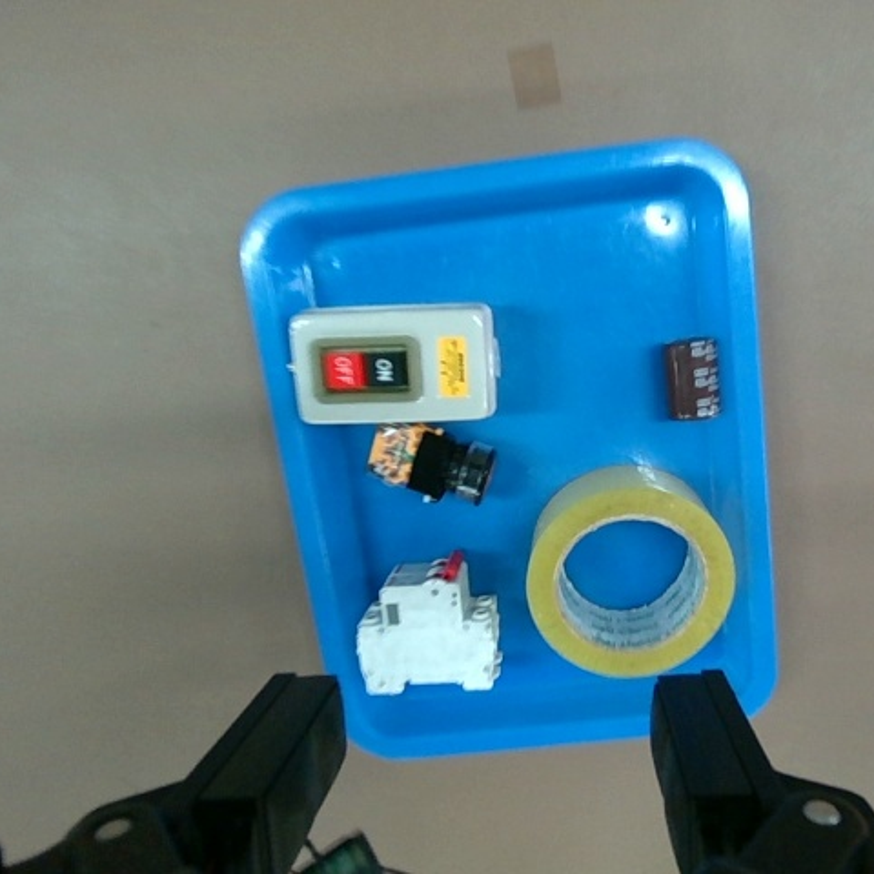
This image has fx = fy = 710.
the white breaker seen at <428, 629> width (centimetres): 8.2
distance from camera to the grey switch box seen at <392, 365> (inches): 13.9
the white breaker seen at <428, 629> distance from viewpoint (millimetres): 403
